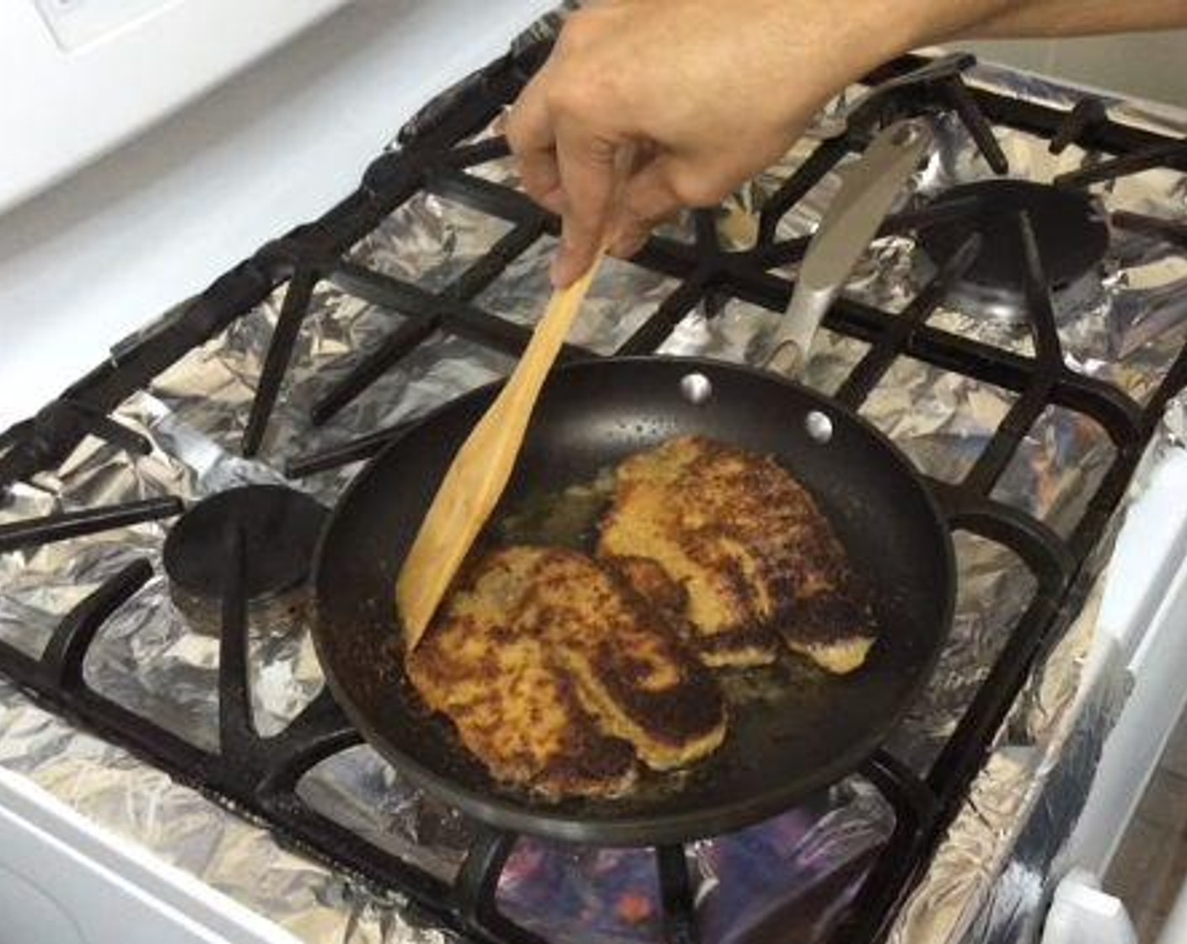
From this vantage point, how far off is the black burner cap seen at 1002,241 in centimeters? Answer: approx. 112.5 centimetres
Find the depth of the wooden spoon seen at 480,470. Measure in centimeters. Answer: approx. 96.8 centimetres
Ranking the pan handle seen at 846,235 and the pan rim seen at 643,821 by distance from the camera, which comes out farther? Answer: the pan handle
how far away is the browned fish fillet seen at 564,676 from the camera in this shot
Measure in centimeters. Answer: approx. 92.8 centimetres
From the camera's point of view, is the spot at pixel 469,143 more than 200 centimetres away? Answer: no
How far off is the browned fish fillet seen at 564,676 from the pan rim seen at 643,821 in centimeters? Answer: approx. 9.7 centimetres
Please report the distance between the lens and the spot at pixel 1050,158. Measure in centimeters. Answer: approx. 120.2 centimetres
